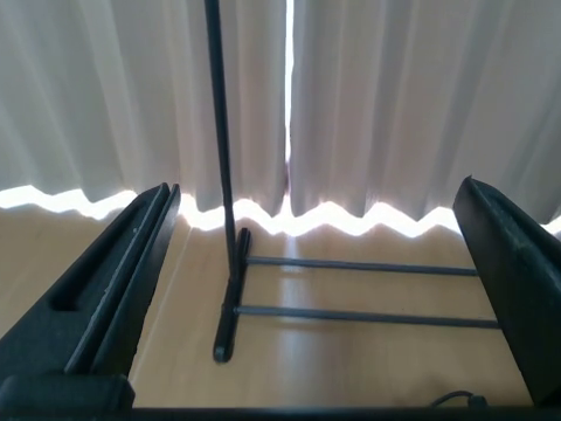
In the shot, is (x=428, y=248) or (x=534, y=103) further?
(x=428, y=248)

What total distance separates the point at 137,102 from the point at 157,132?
0.10 metres

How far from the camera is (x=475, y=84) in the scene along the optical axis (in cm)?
88.8

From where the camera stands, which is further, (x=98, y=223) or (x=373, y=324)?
(x=98, y=223)

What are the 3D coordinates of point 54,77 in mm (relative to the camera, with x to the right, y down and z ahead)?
(-586, -344, 984)

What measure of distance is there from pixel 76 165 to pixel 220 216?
45.9 cm

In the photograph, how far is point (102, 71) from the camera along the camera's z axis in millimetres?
970

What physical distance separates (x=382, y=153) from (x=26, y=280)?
3.277 feet

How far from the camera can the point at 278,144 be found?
1020mm

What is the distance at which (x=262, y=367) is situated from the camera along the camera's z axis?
2.695 ft

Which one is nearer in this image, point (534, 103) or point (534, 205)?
point (534, 103)

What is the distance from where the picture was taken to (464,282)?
97.5cm

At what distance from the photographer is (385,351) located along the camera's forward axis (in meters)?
0.85

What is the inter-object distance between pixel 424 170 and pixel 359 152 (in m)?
0.19

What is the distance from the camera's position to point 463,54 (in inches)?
33.29

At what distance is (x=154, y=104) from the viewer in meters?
1.01

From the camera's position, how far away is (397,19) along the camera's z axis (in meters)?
0.82

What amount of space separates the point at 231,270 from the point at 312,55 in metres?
0.54

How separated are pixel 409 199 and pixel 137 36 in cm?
83.0

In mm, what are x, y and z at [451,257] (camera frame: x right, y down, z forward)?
(473, 131, 1040)

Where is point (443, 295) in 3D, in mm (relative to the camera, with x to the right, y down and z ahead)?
(411, 214, 947)
